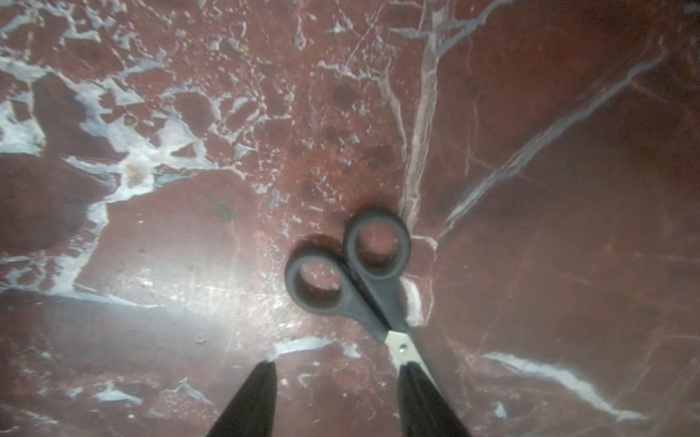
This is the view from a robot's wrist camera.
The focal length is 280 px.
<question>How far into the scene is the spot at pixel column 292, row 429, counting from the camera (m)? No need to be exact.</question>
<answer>0.17 meters.</answer>
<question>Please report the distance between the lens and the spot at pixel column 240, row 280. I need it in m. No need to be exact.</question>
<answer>0.14 meters.</answer>
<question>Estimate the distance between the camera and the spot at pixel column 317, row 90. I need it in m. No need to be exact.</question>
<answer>0.12 meters.</answer>
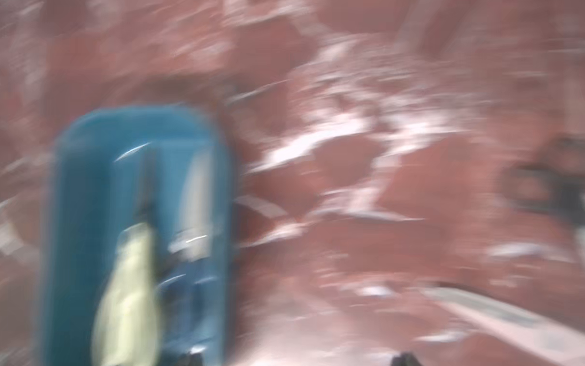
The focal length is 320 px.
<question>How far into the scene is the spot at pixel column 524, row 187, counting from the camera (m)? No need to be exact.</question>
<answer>0.26 meters.</answer>
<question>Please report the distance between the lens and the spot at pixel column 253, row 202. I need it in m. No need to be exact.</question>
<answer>0.31 meters.</answer>
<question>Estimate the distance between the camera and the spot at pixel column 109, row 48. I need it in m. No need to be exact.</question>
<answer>0.37 meters.</answer>
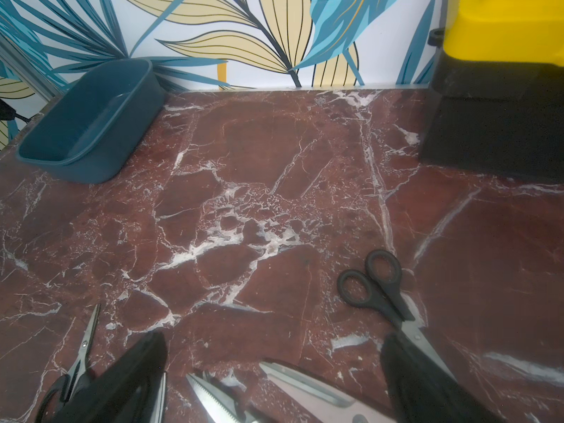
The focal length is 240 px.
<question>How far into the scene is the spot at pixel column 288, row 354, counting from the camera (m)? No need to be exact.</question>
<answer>0.23 meters.</answer>
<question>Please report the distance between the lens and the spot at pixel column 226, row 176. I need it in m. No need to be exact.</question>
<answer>0.34 meters.</answer>
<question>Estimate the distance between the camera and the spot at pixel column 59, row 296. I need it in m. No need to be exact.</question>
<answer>0.29 meters.</answer>
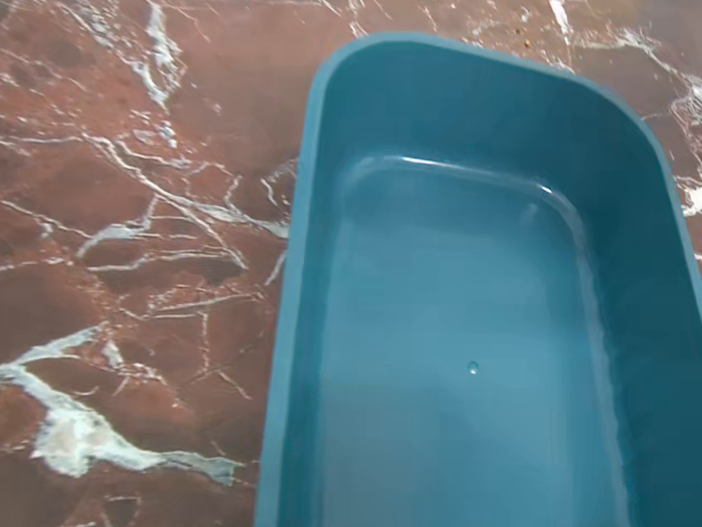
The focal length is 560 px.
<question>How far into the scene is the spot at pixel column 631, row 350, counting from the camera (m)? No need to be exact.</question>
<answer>0.24 meters.</answer>
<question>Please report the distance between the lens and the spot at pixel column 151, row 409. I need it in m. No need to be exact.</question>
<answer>0.23 meters.</answer>
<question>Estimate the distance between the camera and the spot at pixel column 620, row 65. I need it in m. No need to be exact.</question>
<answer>0.38 meters.</answer>
